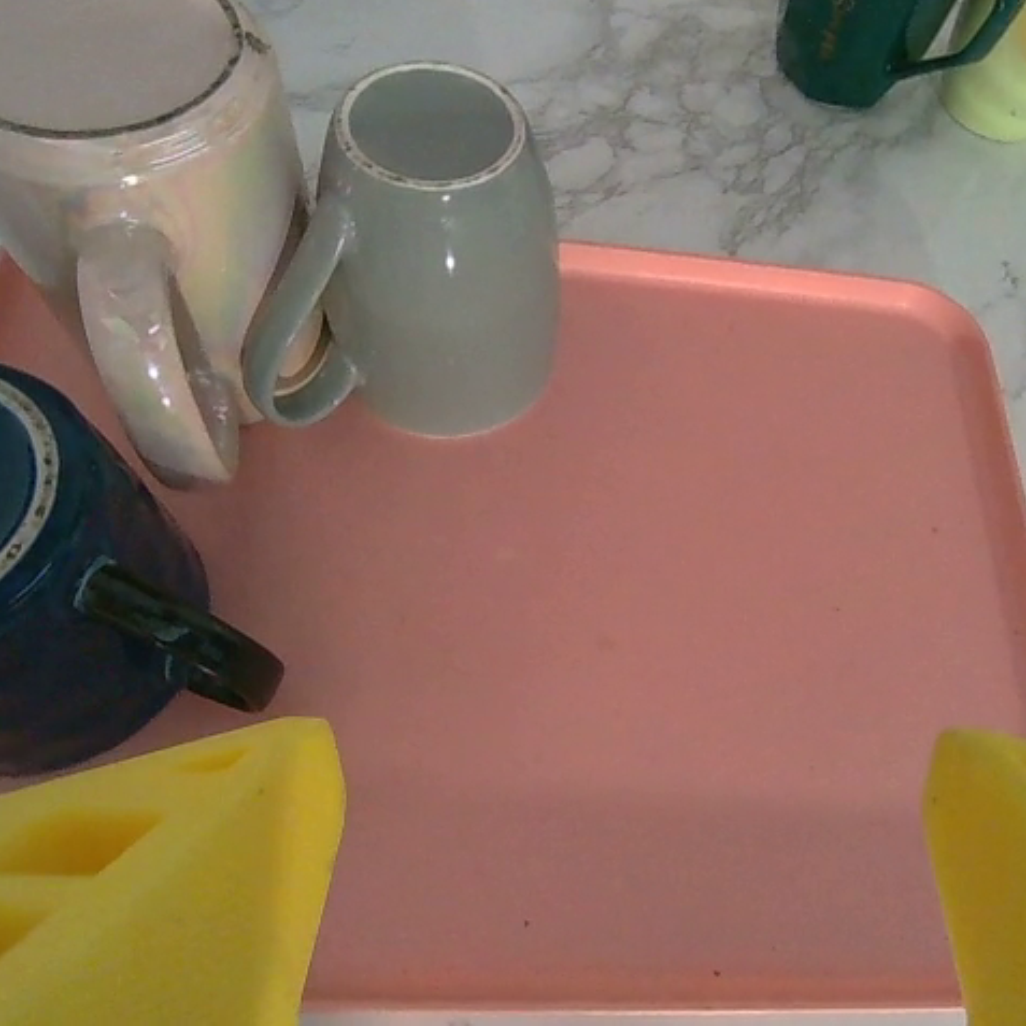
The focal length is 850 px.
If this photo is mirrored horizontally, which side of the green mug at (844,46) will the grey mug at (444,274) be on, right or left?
right

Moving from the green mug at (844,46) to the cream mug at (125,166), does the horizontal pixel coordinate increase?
no

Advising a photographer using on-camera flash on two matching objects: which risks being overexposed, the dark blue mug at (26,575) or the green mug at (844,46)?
the dark blue mug

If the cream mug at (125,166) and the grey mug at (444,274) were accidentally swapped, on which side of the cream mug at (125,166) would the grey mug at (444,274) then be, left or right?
left

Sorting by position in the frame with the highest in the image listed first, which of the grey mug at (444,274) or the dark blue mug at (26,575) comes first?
the grey mug

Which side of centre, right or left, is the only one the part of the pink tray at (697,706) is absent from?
left

